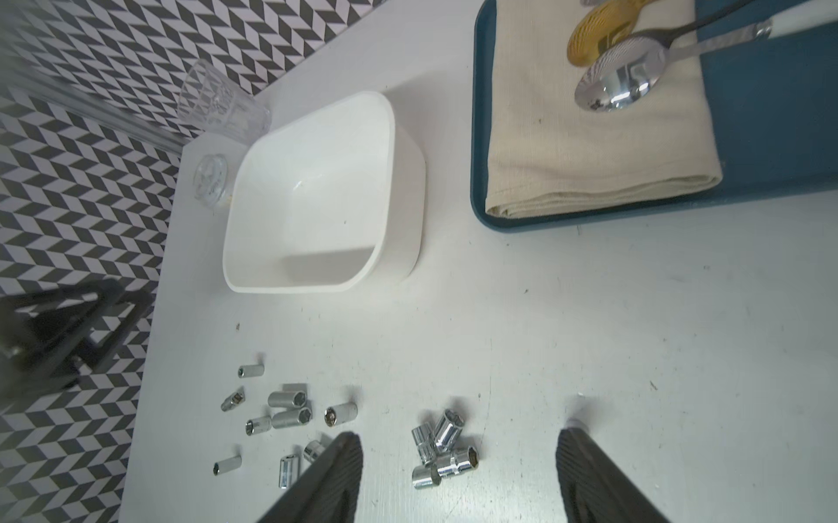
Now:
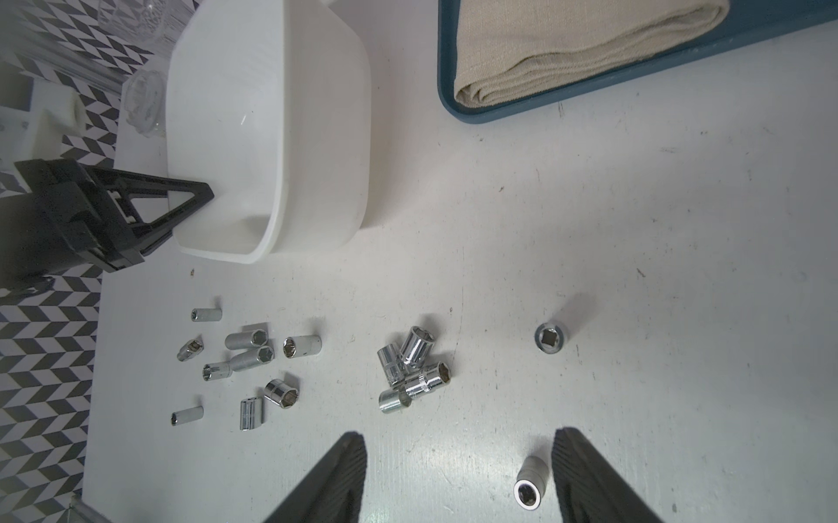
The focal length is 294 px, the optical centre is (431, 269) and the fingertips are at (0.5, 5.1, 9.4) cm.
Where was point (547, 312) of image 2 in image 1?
[568, 410]
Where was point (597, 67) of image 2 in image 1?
[611, 203]
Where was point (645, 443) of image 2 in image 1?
out of view
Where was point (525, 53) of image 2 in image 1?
[549, 189]
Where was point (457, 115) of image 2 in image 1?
[486, 224]
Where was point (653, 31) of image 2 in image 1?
[658, 184]
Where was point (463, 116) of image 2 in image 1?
[492, 225]
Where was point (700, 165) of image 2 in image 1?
[704, 296]
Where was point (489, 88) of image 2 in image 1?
[516, 209]
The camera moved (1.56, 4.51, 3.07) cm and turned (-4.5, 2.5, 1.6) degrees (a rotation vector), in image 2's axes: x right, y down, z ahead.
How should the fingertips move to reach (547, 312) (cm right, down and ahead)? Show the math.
Same point in image 1: (568, 410)
Lens distortion: small, but non-square pixels can throw off triangulation
Estimated depth: about 17.1 cm
Right of the camera: about 6.8 cm
Down from the camera: about 2.3 cm
Offset = (right, down, depth) - fingertips = (6.8, 2.3, 17.1) - (0.5, 5.1, 9.4) = (6.3, -2.8, 7.7) cm
Between the fingers? no
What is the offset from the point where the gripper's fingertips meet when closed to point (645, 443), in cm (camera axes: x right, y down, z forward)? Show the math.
Same point in image 1: out of view, so can't triangulate
Estimated depth: about 14.2 cm
Right of the camera: about 10.4 cm
Down from the camera: about 7.9 cm
Offset = (right, down, depth) - fingertips = (10.4, 7.9, 14.2) - (0.5, 5.1, 9.4) = (9.9, 2.8, 4.8) cm
Between the fingers? no
